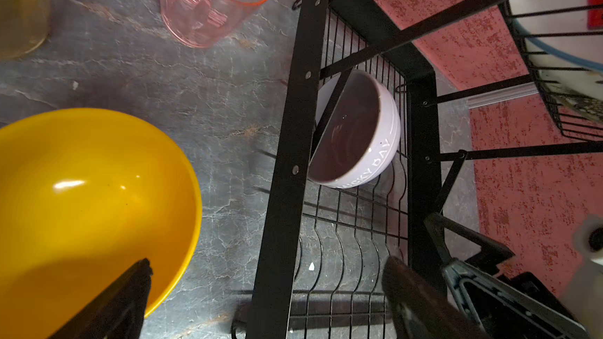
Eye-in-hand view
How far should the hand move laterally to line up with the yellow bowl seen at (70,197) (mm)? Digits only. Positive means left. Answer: 127
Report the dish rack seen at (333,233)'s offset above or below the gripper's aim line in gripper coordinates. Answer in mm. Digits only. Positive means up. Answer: -158
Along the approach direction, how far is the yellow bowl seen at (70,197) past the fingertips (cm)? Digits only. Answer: 6.2
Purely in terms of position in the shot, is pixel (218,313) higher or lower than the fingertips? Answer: lower
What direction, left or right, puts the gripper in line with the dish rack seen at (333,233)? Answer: right
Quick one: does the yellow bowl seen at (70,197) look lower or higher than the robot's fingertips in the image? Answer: higher
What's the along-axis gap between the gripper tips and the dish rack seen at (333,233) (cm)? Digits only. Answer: 16.2
